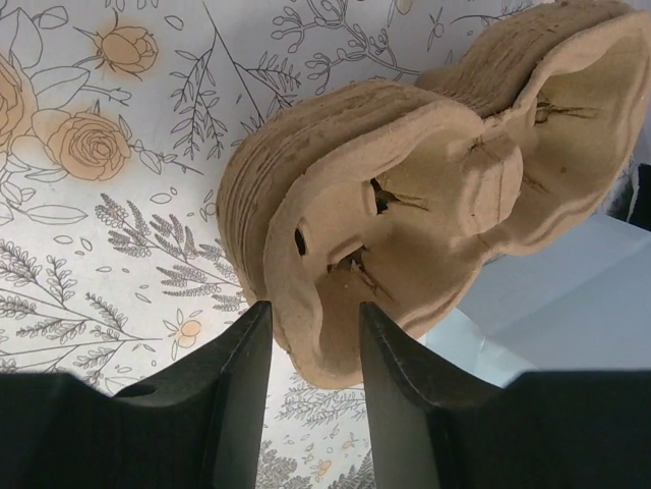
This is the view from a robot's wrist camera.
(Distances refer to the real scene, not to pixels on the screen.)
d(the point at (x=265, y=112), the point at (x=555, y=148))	154 millimetres
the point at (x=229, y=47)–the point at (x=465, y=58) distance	98 millimetres
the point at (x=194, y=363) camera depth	91 millimetres
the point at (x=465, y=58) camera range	183 millimetres
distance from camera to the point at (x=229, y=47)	180 millimetres
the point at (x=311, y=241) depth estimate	190 millimetres
